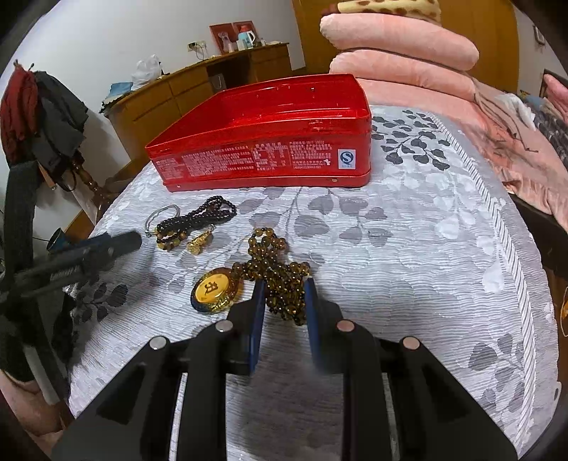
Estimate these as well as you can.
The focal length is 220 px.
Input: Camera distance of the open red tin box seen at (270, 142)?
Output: 17.5 centimeters.
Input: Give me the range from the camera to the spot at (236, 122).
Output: 37.3 centimeters.
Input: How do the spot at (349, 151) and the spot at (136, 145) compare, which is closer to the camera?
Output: The spot at (349, 151).
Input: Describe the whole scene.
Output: A red container sits on a pale, leaf-patterned fabric surface, with a brown beaded item, a dark braided item and a round yellow-and-black object in front of it. Behind are folded pink bedding, a wooden desk and dark clothing hanging by a white wall. Dark gripper parts reach in from the bottom and left edges.
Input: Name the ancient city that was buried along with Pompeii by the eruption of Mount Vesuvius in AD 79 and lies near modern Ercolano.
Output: The city was Herculaneum.
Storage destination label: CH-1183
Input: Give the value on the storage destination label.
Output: The storage destination label's value is CH-1183.
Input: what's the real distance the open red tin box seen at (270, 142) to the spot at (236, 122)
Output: 25.1 centimeters.
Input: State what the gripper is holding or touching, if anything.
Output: The gripper's dark fingers reach over a brown beaded item, but it isn't clear whether they are touching it.
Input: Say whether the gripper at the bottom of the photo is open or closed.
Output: Slightly open
